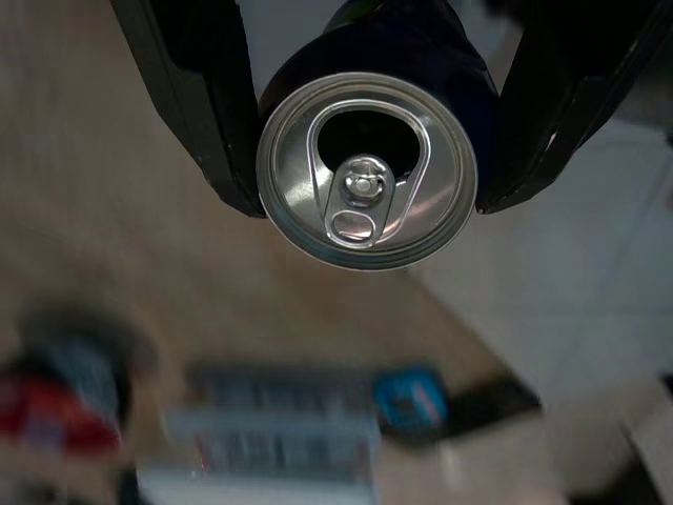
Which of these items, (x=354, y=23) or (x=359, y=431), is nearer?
(x=354, y=23)

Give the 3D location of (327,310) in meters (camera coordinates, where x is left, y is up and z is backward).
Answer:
(0.007, -0.038, -0.312)

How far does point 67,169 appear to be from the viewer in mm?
233

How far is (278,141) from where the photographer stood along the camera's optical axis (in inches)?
3.31

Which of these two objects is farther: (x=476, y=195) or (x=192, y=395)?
(x=192, y=395)

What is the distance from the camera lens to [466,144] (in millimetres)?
80

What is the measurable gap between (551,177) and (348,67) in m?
0.045

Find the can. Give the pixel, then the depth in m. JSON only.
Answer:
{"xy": [363, 167], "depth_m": 0.083}

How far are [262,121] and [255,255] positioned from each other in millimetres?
197

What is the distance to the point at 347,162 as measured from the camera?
82mm

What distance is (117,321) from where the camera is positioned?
1.107 ft

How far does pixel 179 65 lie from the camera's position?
61 millimetres

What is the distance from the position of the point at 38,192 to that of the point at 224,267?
11.8 centimetres

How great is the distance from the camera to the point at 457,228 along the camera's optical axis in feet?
0.304

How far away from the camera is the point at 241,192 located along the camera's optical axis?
0.293ft

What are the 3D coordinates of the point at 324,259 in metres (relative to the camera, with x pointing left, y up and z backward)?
(0.003, 0.000, -0.101)

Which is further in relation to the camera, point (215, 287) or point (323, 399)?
point (323, 399)

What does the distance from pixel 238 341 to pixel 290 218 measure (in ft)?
0.896
